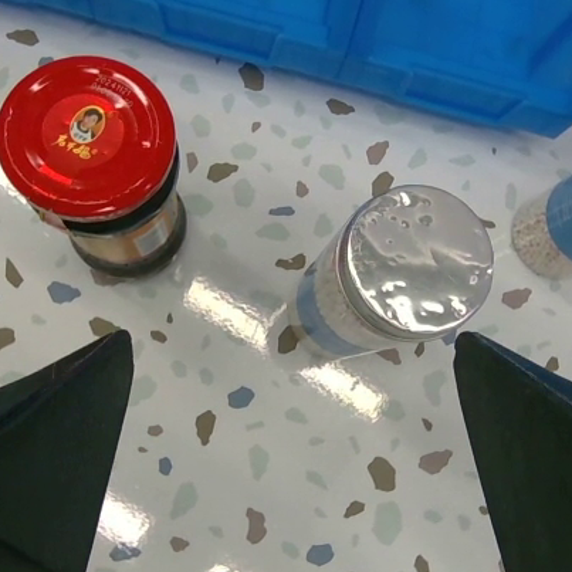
Planning a pinch grasp on the red-capped jar: how wide is it? Measure in m. 0.064 m, roughly.
Pick the nearer of the red-capped jar and the blue bin near [496, 27]. The red-capped jar sits closer.
